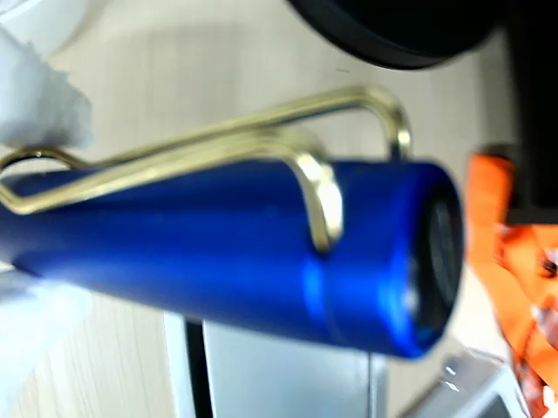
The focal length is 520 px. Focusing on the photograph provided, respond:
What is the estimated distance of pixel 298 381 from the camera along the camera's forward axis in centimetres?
25.8

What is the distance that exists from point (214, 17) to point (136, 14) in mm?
39

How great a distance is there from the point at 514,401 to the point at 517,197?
0.464ft

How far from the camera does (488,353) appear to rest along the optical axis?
1.056 ft

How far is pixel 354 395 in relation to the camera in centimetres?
27.2

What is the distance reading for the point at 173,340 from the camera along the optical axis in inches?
9.16

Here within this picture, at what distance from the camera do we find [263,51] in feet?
0.803

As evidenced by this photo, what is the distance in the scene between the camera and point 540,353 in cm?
33.4

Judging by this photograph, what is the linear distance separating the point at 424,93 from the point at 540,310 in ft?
0.570

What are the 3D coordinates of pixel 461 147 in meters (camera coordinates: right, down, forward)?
(0.095, -0.044, 0.298)

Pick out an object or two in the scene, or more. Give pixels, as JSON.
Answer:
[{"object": "blue pen", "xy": [227, 252]}]

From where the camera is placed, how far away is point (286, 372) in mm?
255

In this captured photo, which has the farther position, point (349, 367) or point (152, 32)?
point (349, 367)

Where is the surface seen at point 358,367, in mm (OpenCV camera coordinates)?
(30, 80, 272)

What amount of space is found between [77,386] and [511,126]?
302 millimetres

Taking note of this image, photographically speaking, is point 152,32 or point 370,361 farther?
point 370,361

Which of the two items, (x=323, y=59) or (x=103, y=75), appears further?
(x=323, y=59)

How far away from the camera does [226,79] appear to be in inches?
9.24
